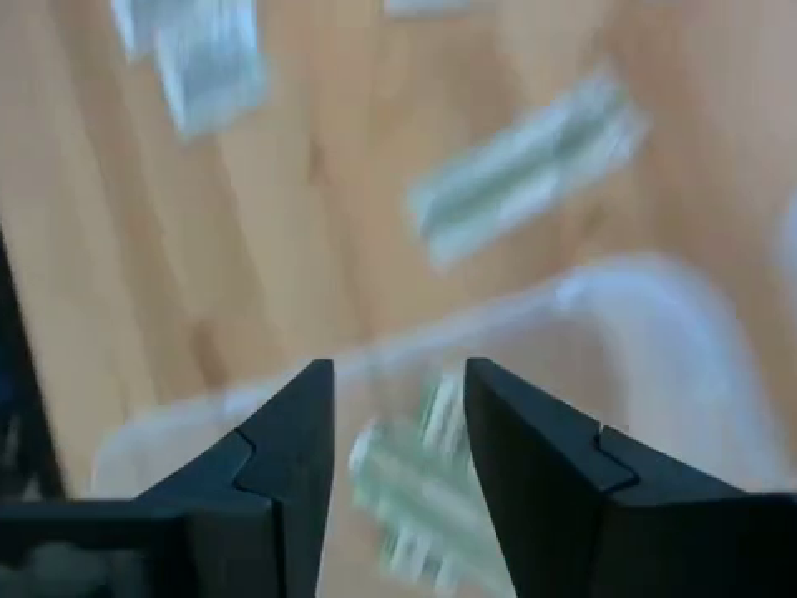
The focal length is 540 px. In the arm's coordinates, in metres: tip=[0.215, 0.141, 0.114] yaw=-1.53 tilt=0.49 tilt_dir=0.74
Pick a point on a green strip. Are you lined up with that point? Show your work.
Green strip: pixel (405, 484)
Spot straight below the gripper: (483, 342)
Offset right in the picture ≈ -0.031 m
Offset up in the picture ≈ -0.059 m
Picture right, in the arm's axes = (cos(yaw), sin(yaw)) = (cos(-1.53), sin(-1.53)) = (0.041, -0.999)
Picture up, in the arm's axes = (-sin(yaw), cos(yaw)) = (0.999, 0.041)
Move = offset right × picture right + offset up × picture up = -0.031 × (0.041, -0.999) + (-0.059) × (0.999, 0.041) = (-0.060, 0.029) m
Goal = tip + move = (0.215, 0.141) + (-0.060, 0.029) = (0.155, 0.170) m
Length of the move = √((-0.060)² + 0.029²) = 0.067 m
Lined up (within 0.02 m)? 0.067 ≥ 0.02, so no
